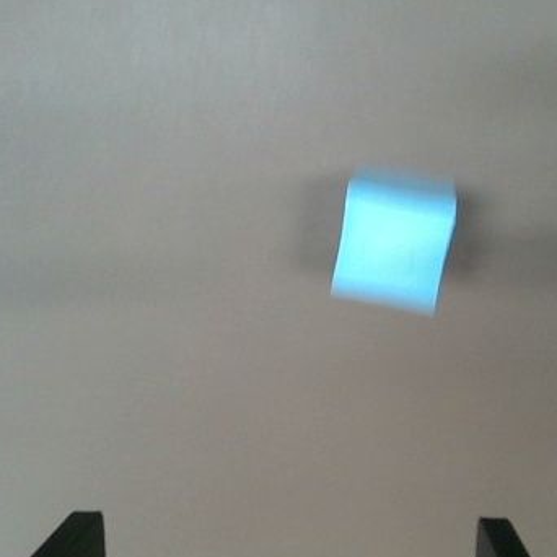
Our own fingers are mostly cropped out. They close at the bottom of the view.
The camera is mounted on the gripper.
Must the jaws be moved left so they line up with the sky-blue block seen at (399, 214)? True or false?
false
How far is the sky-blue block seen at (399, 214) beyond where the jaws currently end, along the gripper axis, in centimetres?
Around 19.6 centimetres to go.
